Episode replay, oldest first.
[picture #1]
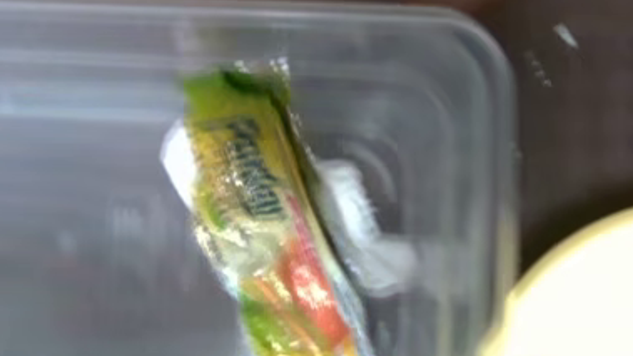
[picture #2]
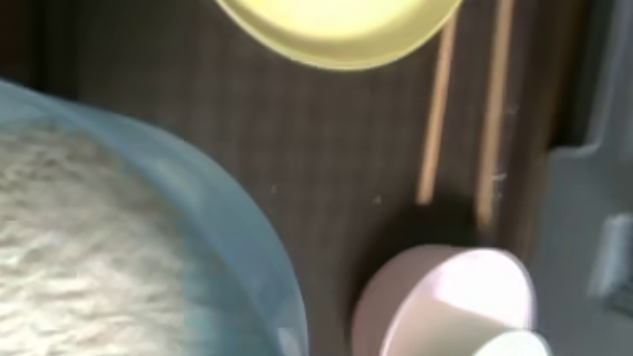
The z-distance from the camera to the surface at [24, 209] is 11.6 centimetres.
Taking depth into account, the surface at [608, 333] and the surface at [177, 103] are 30.5 centimetres apart.
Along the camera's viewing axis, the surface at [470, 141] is 35.7 centimetres out.
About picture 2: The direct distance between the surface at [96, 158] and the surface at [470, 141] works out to 28.4 centimetres.
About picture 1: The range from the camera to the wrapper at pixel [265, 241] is 19.3 centimetres.
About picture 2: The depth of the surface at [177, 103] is 25.0 centimetres.
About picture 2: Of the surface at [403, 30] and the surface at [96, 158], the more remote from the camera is the surface at [403, 30].
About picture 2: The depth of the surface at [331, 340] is 32.8 centimetres.
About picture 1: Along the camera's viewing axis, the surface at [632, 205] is 23.2 centimetres out.
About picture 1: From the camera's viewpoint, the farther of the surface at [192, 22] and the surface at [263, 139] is the surface at [192, 22].
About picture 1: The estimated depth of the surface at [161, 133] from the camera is 24.2 centimetres.
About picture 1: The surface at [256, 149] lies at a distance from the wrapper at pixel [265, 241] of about 3.5 centimetres.
